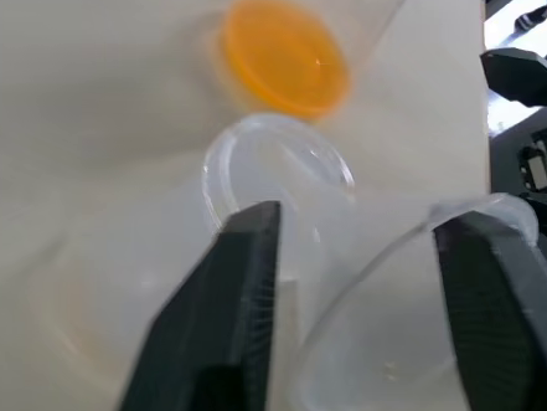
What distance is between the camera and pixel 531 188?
0.276 metres

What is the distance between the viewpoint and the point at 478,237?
77 mm

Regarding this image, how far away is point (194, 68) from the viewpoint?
11.53 inches

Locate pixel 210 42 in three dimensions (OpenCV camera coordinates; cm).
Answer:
(-3.9, -10.1, 30.5)

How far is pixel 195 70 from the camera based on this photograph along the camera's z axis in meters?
0.293

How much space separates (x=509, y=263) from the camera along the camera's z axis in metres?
0.069

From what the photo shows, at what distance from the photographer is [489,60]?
10.32 inches

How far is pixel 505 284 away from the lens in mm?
66

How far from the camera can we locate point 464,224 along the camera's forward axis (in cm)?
8.5

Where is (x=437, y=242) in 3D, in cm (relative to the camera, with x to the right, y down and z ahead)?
(3.4, 0.8, 9.9)

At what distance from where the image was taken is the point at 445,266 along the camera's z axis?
0.299 ft

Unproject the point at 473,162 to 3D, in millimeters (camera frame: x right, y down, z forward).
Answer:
(172, -37, 407)
